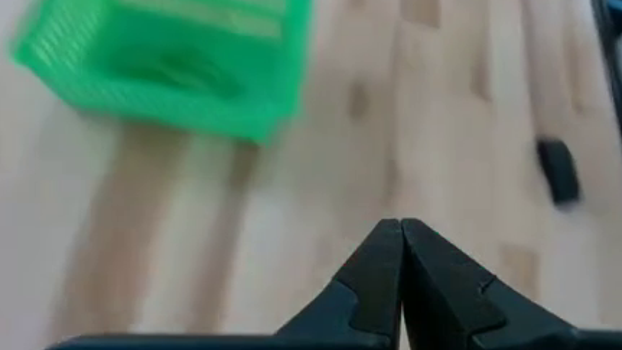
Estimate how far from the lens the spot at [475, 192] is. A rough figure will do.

The depth is 0.34 meters.

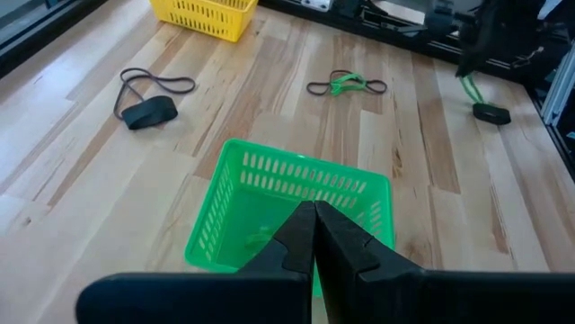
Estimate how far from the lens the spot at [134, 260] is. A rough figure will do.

The depth is 0.24 meters.

